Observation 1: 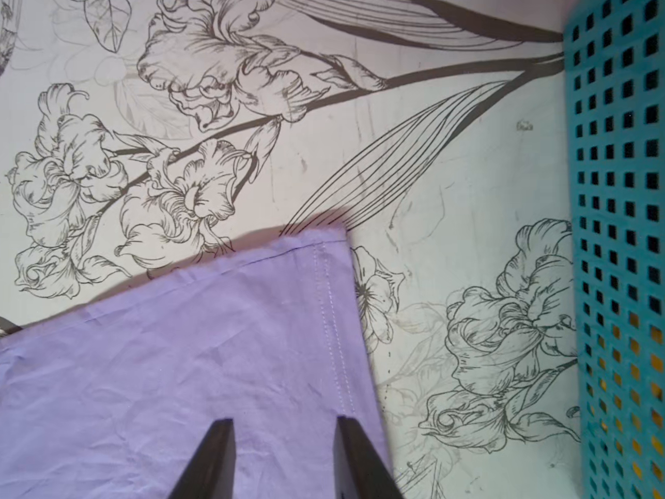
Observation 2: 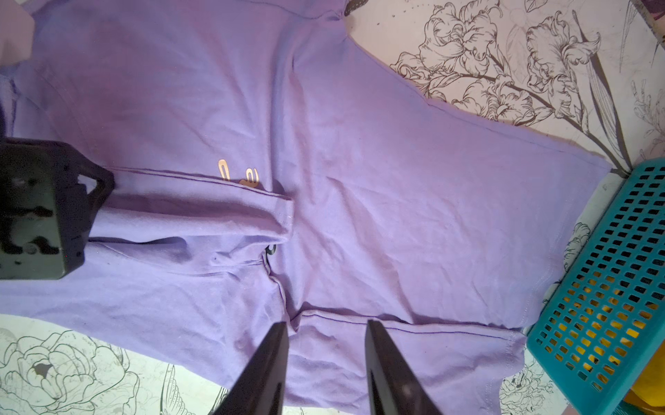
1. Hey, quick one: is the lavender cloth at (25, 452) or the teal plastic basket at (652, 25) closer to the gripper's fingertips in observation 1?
teal plastic basket
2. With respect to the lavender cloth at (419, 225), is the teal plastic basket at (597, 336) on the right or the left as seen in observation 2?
right
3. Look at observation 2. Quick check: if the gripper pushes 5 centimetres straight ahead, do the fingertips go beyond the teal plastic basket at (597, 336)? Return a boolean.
False
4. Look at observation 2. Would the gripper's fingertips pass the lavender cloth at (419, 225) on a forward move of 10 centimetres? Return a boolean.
False
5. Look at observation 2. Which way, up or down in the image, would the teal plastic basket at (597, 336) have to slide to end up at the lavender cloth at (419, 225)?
up
